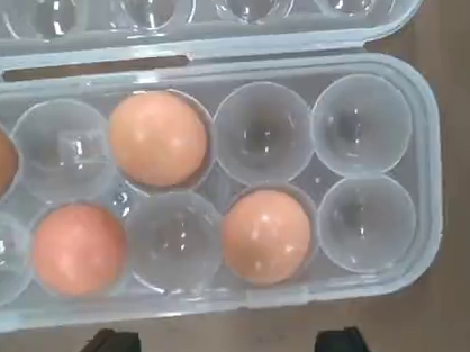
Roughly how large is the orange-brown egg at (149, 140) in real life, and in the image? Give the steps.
Actual size ≈ 4.3 cm
Opposite edges: (109, 140), (207, 140)
Apparent size = 207 - 109 = 98 px
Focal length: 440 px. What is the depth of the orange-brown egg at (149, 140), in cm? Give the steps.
Depth = focal length × actual size / apparent size = 440 × 4.3 / 98 = 19.3 cm
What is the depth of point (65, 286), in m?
0.19
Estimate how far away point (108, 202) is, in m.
0.21
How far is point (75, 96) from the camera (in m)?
0.20
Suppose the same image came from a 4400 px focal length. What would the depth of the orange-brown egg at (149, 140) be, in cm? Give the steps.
Depth = focal length × actual size / apparent size = 4400 × 4.3 / 98 = 193.1 cm
